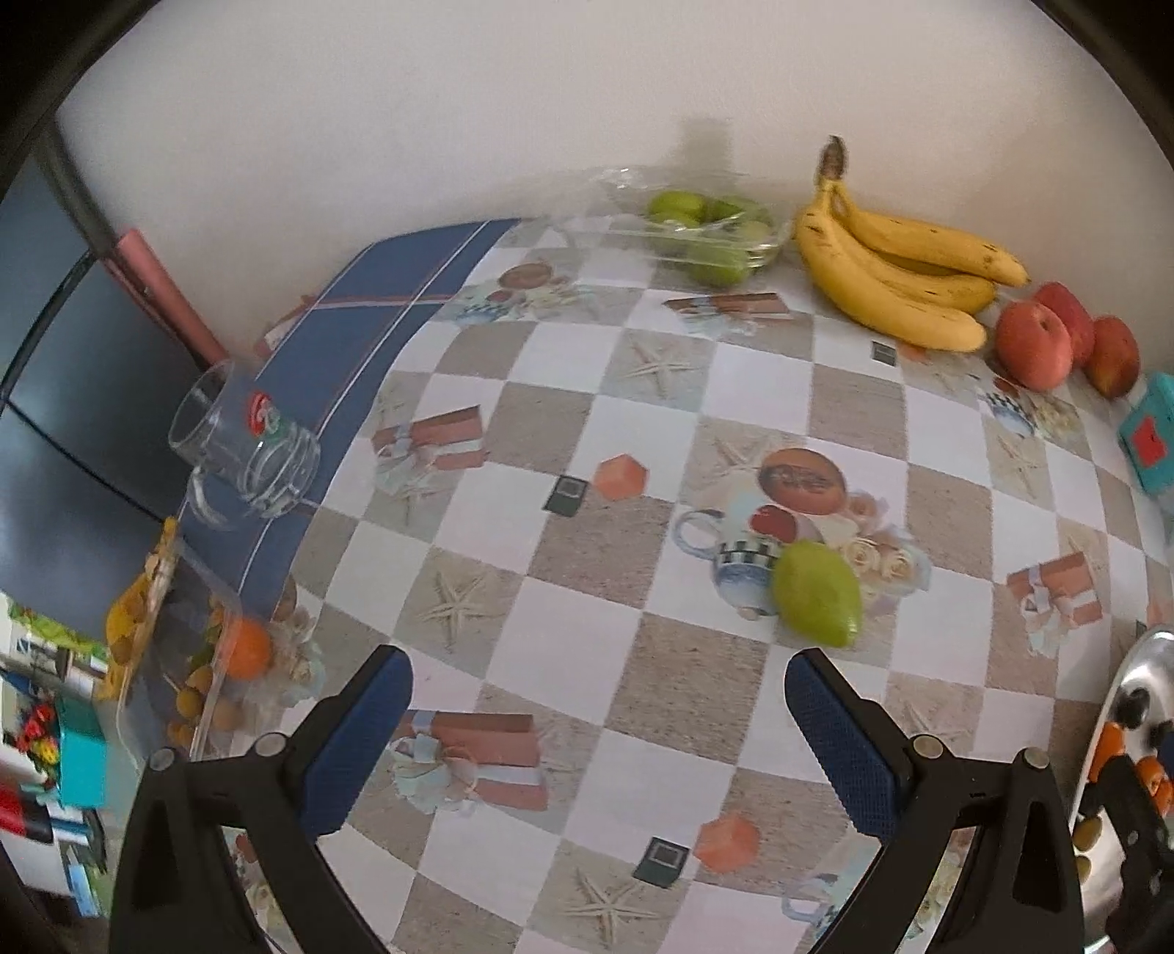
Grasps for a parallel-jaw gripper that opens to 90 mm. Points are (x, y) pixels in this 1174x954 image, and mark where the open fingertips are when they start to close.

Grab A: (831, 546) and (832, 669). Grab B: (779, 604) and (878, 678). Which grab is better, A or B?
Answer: A

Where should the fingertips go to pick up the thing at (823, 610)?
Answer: [[772, 529], [834, 690]]

